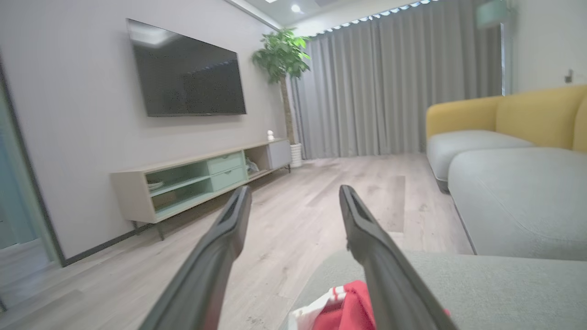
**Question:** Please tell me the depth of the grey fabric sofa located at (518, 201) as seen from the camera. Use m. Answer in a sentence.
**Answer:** Along the camera's viewing axis, the grey fabric sofa located at (518, 201) is 0.62 m out.

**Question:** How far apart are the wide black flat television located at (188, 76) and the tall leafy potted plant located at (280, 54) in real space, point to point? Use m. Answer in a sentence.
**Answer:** Measured in 3D, the distance from the wide black flat television located at (188, 76) to the tall leafy potted plant located at (280, 54) is 1.41 m.

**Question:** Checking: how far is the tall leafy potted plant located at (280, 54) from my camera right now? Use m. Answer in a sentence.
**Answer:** The distance from the camera to the tall leafy potted plant located at (280, 54) is 2.96 m.

